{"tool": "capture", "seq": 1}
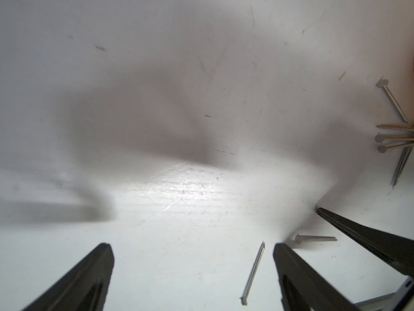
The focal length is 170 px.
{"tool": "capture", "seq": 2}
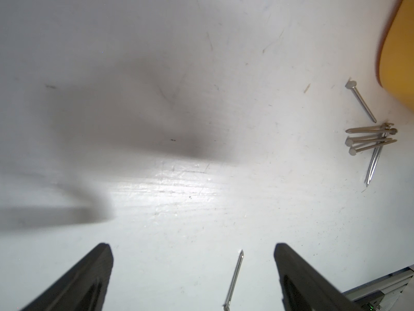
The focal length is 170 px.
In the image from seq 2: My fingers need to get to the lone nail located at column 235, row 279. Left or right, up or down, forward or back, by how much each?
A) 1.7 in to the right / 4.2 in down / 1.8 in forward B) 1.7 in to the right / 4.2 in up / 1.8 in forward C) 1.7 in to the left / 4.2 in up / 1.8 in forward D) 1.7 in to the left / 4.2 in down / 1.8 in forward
A)
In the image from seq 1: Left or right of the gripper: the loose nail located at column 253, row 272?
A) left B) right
B)
